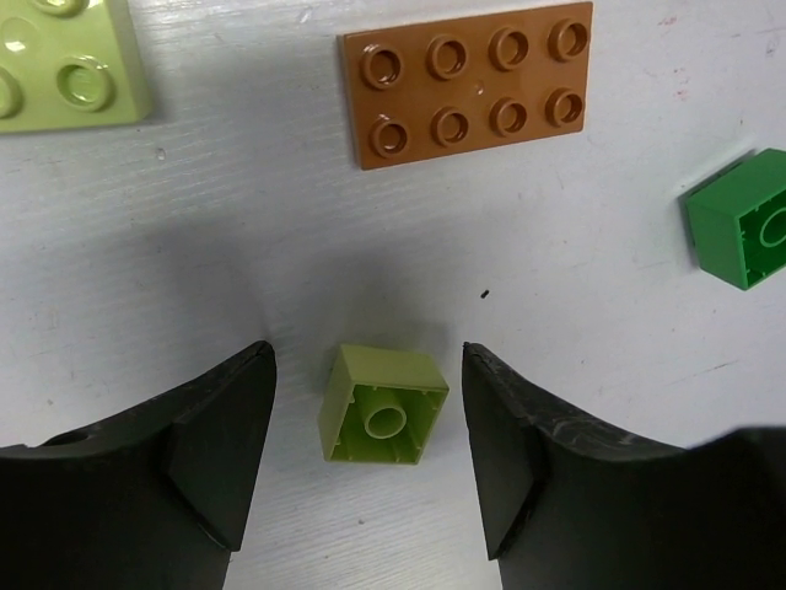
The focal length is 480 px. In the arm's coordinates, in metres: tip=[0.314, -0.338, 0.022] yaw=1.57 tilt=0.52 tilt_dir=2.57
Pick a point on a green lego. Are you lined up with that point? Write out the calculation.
Green lego: pixel (386, 396)
Spot straight below the gripper: (366, 353)
Error right in the picture ≈ 0.004 m
Error up in the picture ≈ -0.010 m
Picture right, in the arm's axes = (cos(yaw), sin(yaw)) = (cos(1.57), sin(1.57)) = (0.001, 1.000)
Picture up, in the arm's axes = (-sin(yaw), cos(yaw)) = (-1.000, 0.001)
Move = error right × picture right + error up × picture up = 0.004 × (0.001, 1.000) + (-0.010) × (-1.000, 0.001) = (0.010, 0.004) m
Goal = tip + move = (0.314, -0.338) + (0.010, 0.004) = (0.324, -0.334) m
Distance to move = √(0.010² + 0.004²) = 0.011 m
Lined up (within 0.02 m)? 0.011 < 0.02, so yes
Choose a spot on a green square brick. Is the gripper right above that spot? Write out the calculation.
Green square brick: pixel (738, 214)
Spot straight below the gripper: (366, 353)
Error right in the picture ≈ 0.111 m
Error up in the picture ≈ 0.041 m
Picture right, in the arm's axes = (cos(yaw), sin(yaw)) = (cos(1.57), sin(1.57)) = (0.001, 1.000)
Picture up, in the arm's axes = (-sin(yaw), cos(yaw)) = (-1.000, 0.001)
Move = error right × picture right + error up × picture up = 0.111 × (0.001, 1.000) + 0.041 × (-1.000, 0.001) = (-0.041, 0.111) m
Goal = tip + move = (0.314, -0.338) + (-0.041, 0.111) = (0.273, -0.227) m
Distance to move = √((-0.041)² + 0.111²) = 0.118 m
Lined up (within 0.02 m)? 0.118 ≥ 0.02, so no
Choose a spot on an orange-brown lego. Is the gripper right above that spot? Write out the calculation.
Orange-brown lego: pixel (475, 82)
Spot straight below the gripper: (366, 353)
Error right in the picture ≈ 0.028 m
Error up in the picture ≈ 0.077 m
Picture right, in the arm's axes = (cos(yaw), sin(yaw)) = (cos(1.57), sin(1.57)) = (0.001, 1.000)
Picture up, in the arm's axes = (-sin(yaw), cos(yaw)) = (-1.000, 0.001)
Move = error right × picture right + error up × picture up = 0.028 × (0.001, 1.000) + 0.077 × (-1.000, 0.001) = (-0.077, 0.028) m
Goal = tip + move = (0.314, -0.338) + (-0.077, 0.028) = (0.237, -0.310) m
Distance to move = √((-0.077)² + 0.028²) = 0.082 m
Lined up (within 0.02 m)? 0.082 ≥ 0.02, so no
